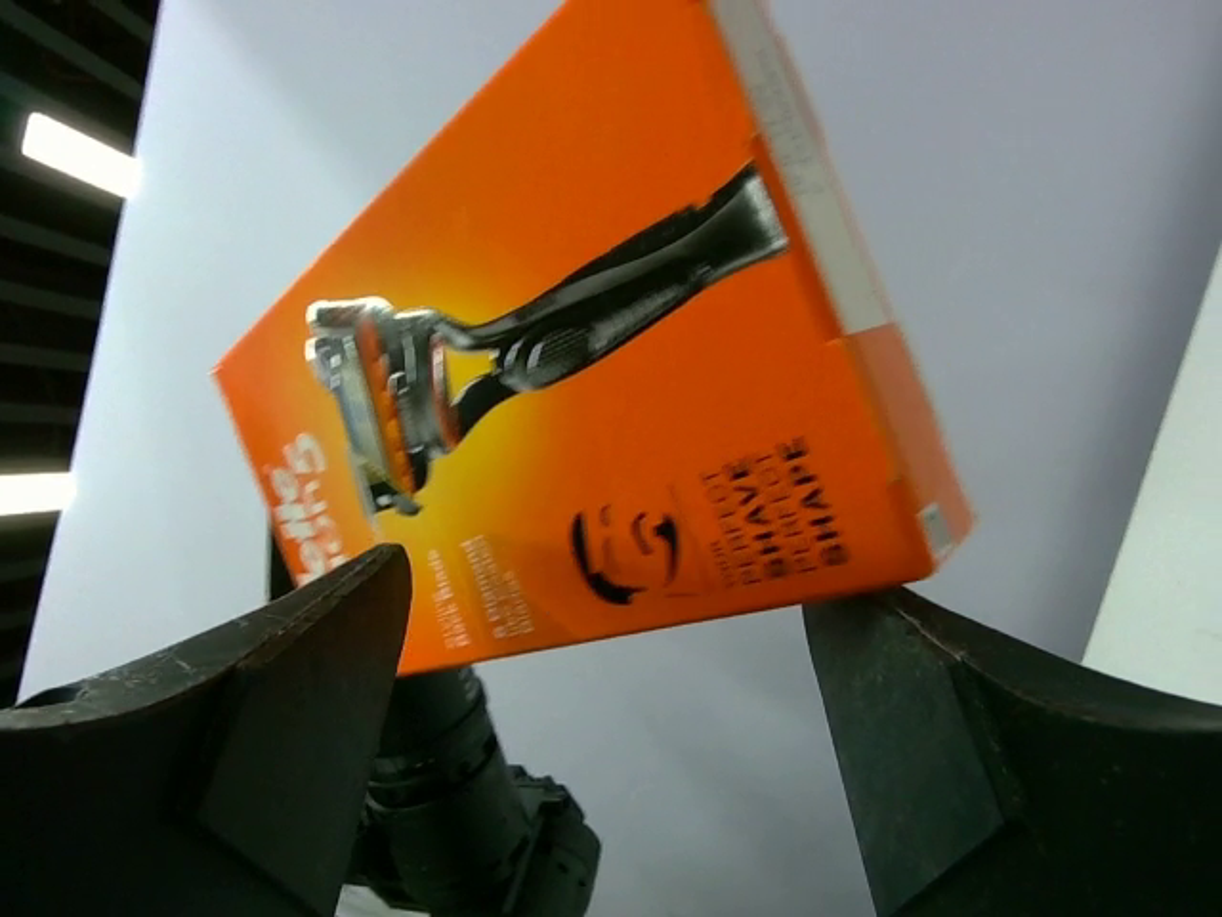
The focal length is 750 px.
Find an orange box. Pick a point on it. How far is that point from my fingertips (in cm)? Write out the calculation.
Where the fingertips would meet: pixel (592, 550), depth ≈ 14.9 cm
Orange box: pixel (596, 367), depth ≈ 13.4 cm
Ahead = object depth − fingertip depth = 13.4 − 14.9 = -1.5 cm
Right of the fingertips ≈ 0.1 cm
Down from the fingertips ≈ -3.4 cm
Total distance = √(ahead² + right² + down²) = √((-1.5)² + 0.1² + (-3.4)²) = 3.7 cm
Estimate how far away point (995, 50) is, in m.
0.60
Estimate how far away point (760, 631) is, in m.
0.64
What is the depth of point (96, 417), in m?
0.72
